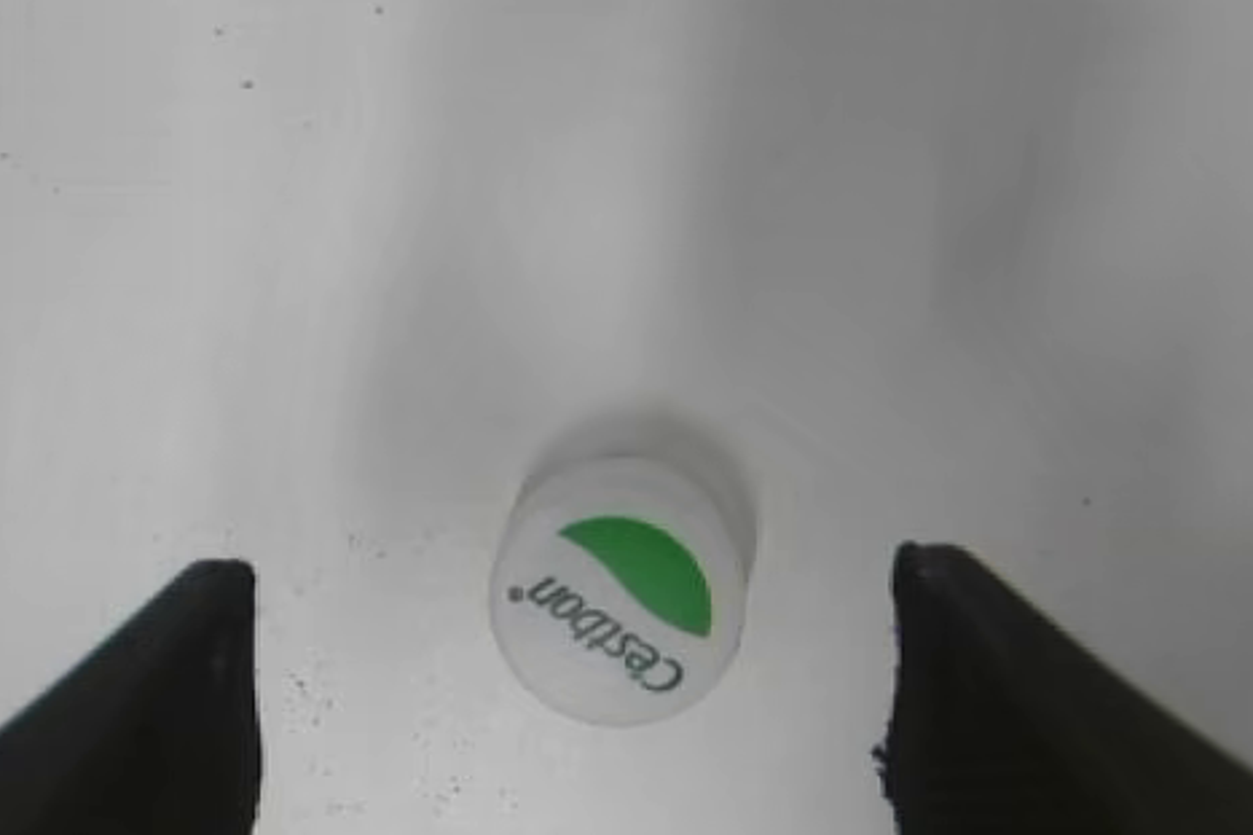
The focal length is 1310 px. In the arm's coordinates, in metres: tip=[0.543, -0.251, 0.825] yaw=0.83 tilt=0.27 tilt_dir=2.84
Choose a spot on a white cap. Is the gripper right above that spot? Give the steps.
White cap: at (621, 565)
Going straight down, the gripper lands at: (600, 556)
Offset right in the image ≈ 0.002 m
Offset up in the image ≈ -0.001 m
Image right, in the arm's axes = (cos(yaw), sin(yaw)) = (cos(0.83), sin(0.83)) = (0.675, 0.738)
Image up, in the arm's axes = (-sin(yaw), cos(yaw)) = (-0.738, 0.675)
Move = offset right × image right + offset up × image up = 0.002 × (0.675, 0.738) + (-0.001) × (-0.738, 0.675) = (0.002, 0.001) m
Goal = tip + move = (0.543, -0.251) + (0.002, 0.001) = (0.545, -0.250) m
Distance to move = √(0.002² + 0.001²) = 0.002 m
Lined up (within 0.02 m)? 0.002 < 0.02, so yes
